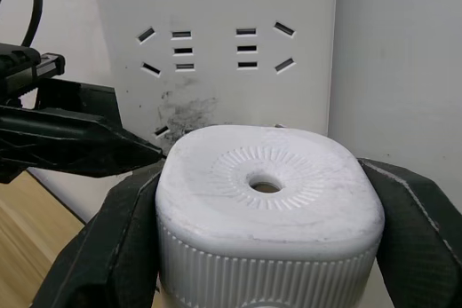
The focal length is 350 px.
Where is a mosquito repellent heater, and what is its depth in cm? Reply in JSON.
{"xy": [266, 232], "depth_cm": 6.9}
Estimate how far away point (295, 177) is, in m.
0.090
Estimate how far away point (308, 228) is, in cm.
7.0
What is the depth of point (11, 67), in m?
0.153
